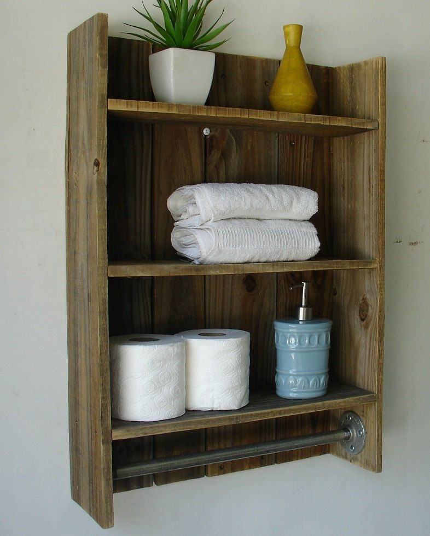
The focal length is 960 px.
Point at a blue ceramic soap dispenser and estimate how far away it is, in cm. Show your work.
Location: (302, 352)
Edges: (300, 398), (304, 281)
Size in pixels = √((304 − 300)² + (398 − 281)²) = 117 px
True size ≈ 16.9 cm
Depth = focal length × true size / size in pixels = 960 × 16.9 / 117 = 138.7 cm
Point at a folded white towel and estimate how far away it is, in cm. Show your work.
Location: (242, 202)
Edges: (167, 203), (317, 201)
Size in pixels = √((317 − 167)² + (203 − 201)²) = 150 px
True size ≈ 20.6 cm
Depth = focal length × true size / size in pixels = 960 × 20.6 / 150 = 131.8 cm
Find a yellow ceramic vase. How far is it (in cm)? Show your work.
Location: (293, 77)
Edges: (292, 24), (293, 111)
Size in pixels = √((293 − 292)² + (111 − 24)²) = 87 px
True size ≈ 12.5 cm
Depth = focal length × true size / size in pixels = 960 × 12.5 / 87 = 137.9 cm
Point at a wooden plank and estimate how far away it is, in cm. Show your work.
Location: (88, 274)
Edges: (88, 21), (104, 526)
Size in pixels = √((104 − 88)² + (526 − 21)²) = 505 px
True size ≈ 65.5 cm
Depth = focal length × true size / size in pixels = 960 × 65.5 / 505 = 124.5 cm
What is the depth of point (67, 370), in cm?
133.8
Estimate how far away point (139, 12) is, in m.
1.327
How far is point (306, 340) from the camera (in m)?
1.385
